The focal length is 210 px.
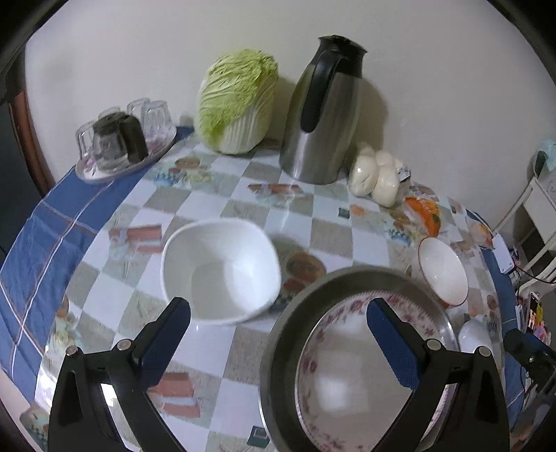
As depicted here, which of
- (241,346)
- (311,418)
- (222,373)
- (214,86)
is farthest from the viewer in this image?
(214,86)

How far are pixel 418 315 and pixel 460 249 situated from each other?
30.9 cm

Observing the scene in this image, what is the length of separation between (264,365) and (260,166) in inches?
13.71

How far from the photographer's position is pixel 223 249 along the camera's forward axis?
0.242 meters

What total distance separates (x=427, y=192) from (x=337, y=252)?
37.9cm

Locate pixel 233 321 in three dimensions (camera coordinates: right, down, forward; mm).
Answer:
(-35, 65, 158)

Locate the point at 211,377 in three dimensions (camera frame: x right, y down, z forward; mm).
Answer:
(-66, 138, 173)

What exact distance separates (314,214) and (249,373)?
0.807ft

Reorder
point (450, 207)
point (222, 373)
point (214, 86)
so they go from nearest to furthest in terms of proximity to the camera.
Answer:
point (222, 373) → point (214, 86) → point (450, 207)

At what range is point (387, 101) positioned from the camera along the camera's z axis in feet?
1.144

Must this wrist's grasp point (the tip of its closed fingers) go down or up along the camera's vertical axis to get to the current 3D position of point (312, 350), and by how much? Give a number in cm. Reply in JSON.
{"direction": "down", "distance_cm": 6.3}

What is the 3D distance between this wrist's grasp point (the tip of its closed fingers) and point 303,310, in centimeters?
6.0

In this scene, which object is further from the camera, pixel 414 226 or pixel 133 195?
pixel 414 226

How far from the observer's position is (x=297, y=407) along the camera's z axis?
4.86 inches

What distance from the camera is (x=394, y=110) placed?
359mm

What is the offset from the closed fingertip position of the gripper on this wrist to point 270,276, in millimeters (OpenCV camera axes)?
(-6, 1, 71)

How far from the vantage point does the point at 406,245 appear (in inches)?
12.87

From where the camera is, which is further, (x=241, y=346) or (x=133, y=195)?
(x=133, y=195)

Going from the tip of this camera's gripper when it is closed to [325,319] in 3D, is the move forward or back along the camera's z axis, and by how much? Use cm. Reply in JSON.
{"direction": "forward", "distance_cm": 4.7}

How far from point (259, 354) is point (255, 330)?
27mm

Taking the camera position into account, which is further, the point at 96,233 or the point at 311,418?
the point at 96,233

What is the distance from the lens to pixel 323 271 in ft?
0.888

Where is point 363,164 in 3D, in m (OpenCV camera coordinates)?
(0.154, -0.132, 0.342)

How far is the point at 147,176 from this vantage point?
1.087ft

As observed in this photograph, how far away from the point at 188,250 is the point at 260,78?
0.941 feet

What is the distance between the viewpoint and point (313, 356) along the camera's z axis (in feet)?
0.550

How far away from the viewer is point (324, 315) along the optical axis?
0.177 meters
